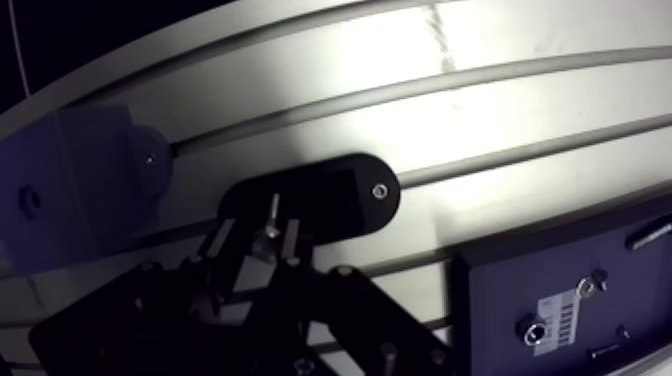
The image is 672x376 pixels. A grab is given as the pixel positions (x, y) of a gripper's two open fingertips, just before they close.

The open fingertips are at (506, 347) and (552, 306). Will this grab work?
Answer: Yes

